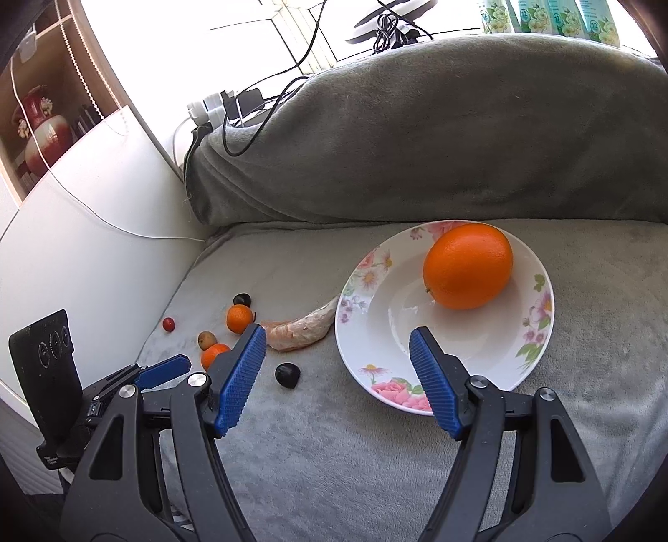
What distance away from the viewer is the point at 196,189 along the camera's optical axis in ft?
1.41

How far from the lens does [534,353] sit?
122 mm

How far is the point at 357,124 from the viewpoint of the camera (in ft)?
0.72

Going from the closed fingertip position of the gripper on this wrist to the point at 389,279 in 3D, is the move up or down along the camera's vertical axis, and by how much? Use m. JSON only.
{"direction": "up", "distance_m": 0.021}

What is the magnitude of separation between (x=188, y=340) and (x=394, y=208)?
1.147ft

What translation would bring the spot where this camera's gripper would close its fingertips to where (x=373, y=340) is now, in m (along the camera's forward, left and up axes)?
(0.074, -0.030, -0.027)

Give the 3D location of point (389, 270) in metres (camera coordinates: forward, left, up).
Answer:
(0.243, -0.052, -0.007)

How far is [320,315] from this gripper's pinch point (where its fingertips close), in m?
0.11

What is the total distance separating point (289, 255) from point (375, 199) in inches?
5.88

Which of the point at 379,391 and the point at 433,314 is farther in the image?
the point at 433,314

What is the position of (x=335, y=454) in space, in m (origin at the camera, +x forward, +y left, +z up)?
(0.157, 0.000, -0.147)

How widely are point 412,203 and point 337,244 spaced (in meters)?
0.11

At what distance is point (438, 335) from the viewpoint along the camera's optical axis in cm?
19.1

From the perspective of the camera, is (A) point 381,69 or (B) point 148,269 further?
(B) point 148,269

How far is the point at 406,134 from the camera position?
0.705 ft

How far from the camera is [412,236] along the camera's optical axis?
0.25 metres

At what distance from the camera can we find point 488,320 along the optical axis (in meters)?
0.18

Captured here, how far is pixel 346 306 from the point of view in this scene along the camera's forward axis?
224mm

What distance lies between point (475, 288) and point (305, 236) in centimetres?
26.9

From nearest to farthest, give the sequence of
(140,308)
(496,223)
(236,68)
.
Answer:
(496,223) → (140,308) → (236,68)

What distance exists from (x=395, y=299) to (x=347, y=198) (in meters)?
0.15

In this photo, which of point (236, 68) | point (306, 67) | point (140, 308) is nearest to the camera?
point (140, 308)

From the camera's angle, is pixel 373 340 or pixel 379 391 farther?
pixel 373 340

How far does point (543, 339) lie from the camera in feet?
0.40

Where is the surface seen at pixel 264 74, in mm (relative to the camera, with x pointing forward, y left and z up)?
(669, 239, 637)

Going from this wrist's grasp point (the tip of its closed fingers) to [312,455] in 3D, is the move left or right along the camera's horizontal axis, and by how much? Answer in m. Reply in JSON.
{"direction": "left", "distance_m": 0.019}

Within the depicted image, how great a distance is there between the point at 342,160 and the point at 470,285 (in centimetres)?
18.2
